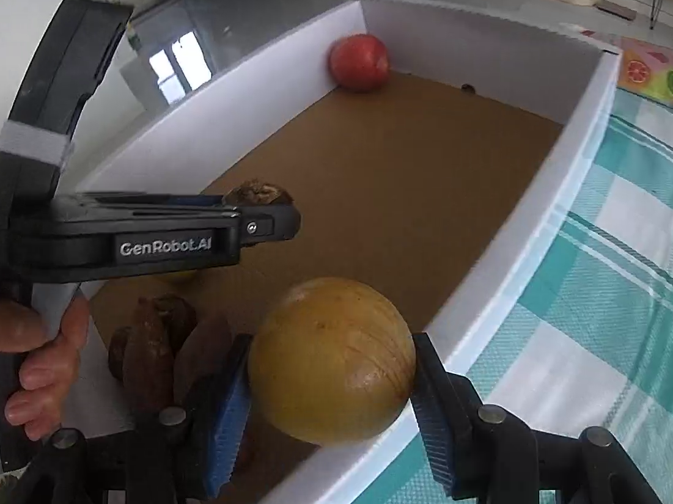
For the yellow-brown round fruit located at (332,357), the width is 1.7 in.
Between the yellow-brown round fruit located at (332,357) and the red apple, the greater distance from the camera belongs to the red apple.
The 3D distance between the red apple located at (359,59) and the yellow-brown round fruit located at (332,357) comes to 14.4 in.
